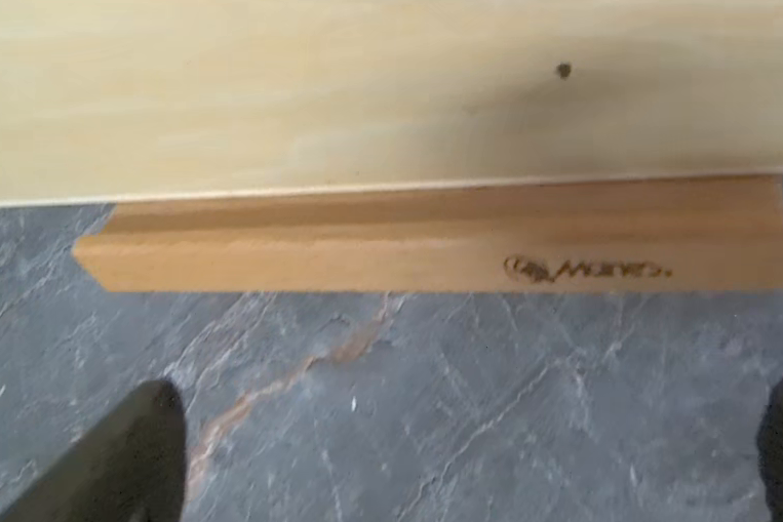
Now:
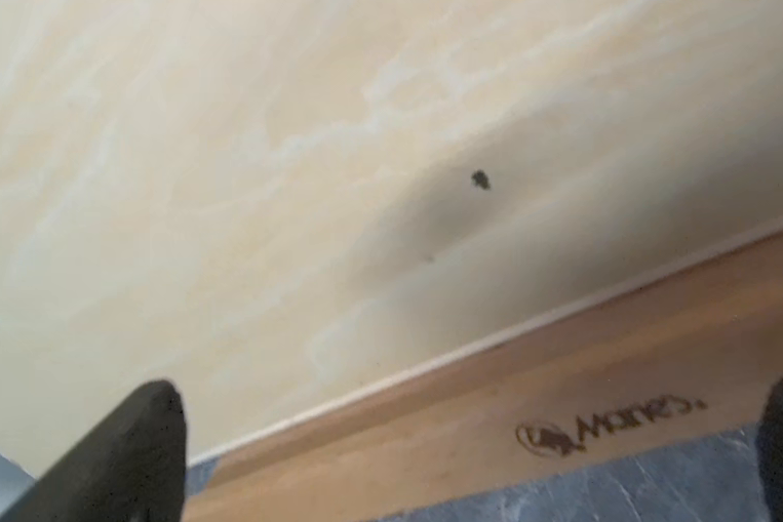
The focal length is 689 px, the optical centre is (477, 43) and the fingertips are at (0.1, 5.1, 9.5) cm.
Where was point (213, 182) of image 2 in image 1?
out of view
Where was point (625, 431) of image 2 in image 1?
[598, 278]
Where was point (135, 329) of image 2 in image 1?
[94, 73]
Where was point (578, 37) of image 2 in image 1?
[721, 4]
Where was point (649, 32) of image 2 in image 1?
[772, 21]
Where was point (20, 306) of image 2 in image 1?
out of view
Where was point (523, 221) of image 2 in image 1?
[575, 109]
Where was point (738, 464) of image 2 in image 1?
[607, 305]
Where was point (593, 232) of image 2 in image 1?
[626, 134]
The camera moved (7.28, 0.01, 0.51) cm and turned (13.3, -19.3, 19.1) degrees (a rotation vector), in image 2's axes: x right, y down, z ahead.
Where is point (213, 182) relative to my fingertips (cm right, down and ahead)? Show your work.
Same point in image 1: out of view, so can't triangulate
Depth ≈ 15.0 cm
Right of the camera ≈ -5.7 cm
Down from the camera ≈ 2.8 cm
Offset = (right, down, depth) − fingertips = (-5.7, 2.8, 15.0) − (0.1, 5.1, 9.5) = (-5.8, -2.3, 5.5) cm
Would the fingertips close on that exact spot? no
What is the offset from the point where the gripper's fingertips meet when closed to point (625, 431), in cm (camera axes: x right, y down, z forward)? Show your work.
Same point in image 1: (598, 278)
Lens distortion: small
With the camera's turn undone = (598, 278) rotated by (-13.3, 19.3, -19.1) degrees = (1021, 415)
Parallax in x = 1021 − 625 = 396 px
Pixels from centre = 1021 − 477 = 544 px
Depth = (focal length × move right − pixels from centre × move ahead) / parallax = (689 × 7.28 − 544 × 0.51) / 396 = (5015.92 − 277.44) / 396 = 4738.48 / 396 = 12.0 cm
Right of the camera ≈ 2.6 cm
Down from the camera ≈ 6.3 cm
Offset = (right, down, depth) − fingertips = (2.6, 6.3, 12.0) − (0.1, 5.1, 9.5) = (2.5, 1.2, 2.5) cm
Would the fingertips close on that exact spot? no
